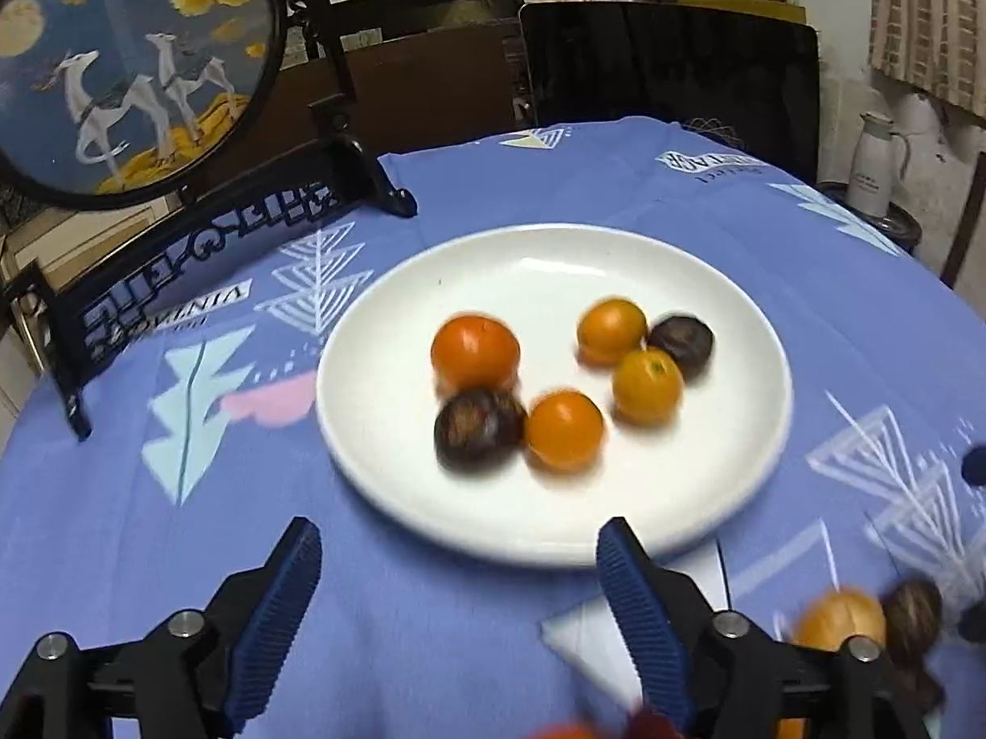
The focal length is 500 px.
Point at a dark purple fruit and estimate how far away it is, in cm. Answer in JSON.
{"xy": [685, 340], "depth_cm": 24.8}
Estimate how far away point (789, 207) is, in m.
0.38
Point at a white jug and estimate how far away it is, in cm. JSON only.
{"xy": [859, 194], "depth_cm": 95.4}
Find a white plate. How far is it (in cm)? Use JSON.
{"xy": [676, 481], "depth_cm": 21.5}
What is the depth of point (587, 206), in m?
0.43
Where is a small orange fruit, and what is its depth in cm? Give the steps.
Position in the image: (565, 422)
Edge pixels: (554, 470), (574, 390)
Size in the image = sqrt((574 - 554)**2 + (470 - 390)**2) = 82 px
Real size ~ 3.6 cm
Depth = focal length * real size / size in the image = 500 * 3.6 / 82 = 22.0 cm
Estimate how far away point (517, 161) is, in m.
0.54
